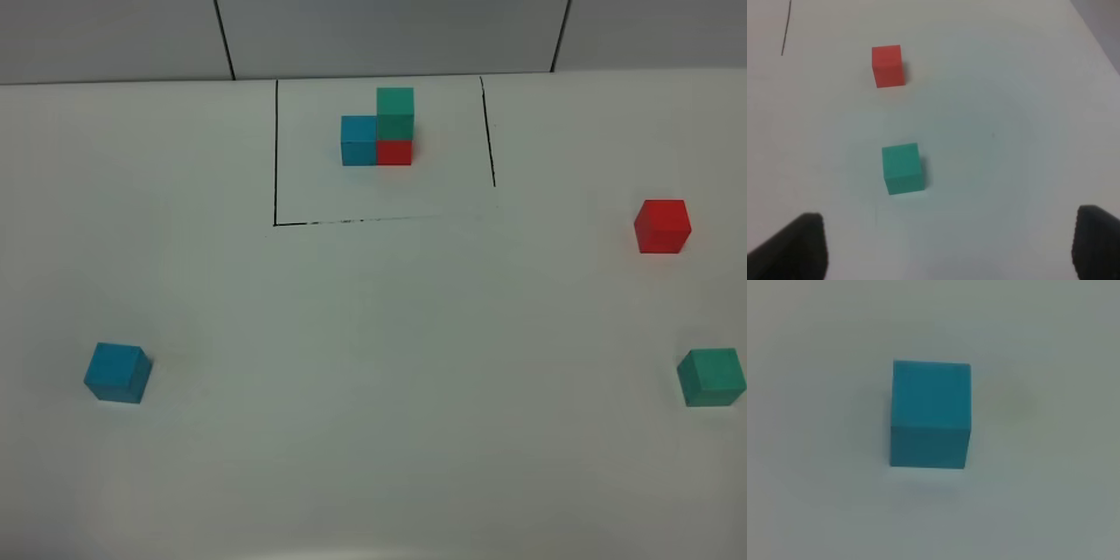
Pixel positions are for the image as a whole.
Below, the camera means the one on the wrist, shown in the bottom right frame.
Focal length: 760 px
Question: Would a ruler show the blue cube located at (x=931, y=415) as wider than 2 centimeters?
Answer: yep

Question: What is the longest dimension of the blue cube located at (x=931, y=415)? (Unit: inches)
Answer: approximately 2.1 inches

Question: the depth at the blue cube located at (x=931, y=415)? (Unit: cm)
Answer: approximately 36.3 centimeters

